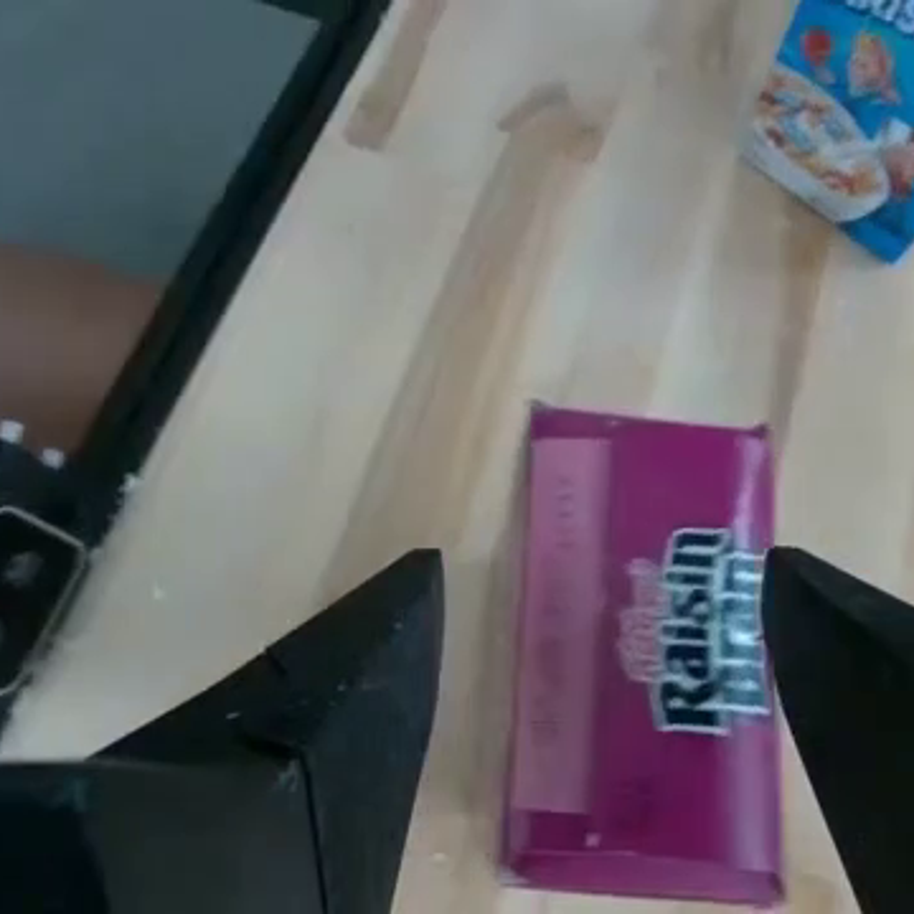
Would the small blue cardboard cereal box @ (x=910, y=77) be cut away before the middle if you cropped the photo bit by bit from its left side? No.
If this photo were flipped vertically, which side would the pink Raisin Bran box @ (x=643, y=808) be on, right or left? Right.
